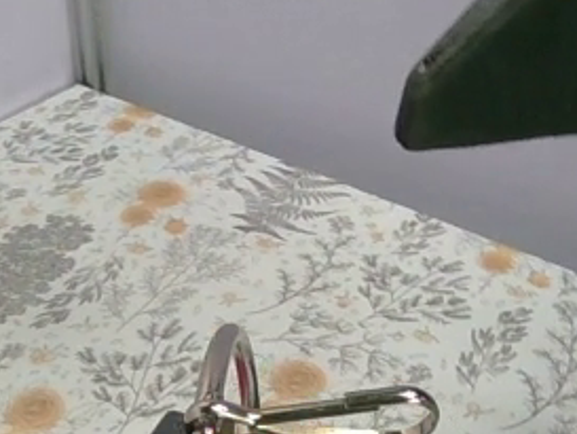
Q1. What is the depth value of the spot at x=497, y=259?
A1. Roughly 70.5 cm.

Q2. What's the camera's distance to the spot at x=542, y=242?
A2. The camera is 75.3 cm from the spot at x=542, y=242.

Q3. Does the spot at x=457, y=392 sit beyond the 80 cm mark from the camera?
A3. No

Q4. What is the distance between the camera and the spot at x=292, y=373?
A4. Maybe 57.6 cm.

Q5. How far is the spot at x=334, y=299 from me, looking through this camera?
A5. Approximately 64.8 cm.

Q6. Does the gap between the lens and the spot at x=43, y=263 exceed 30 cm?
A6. Yes

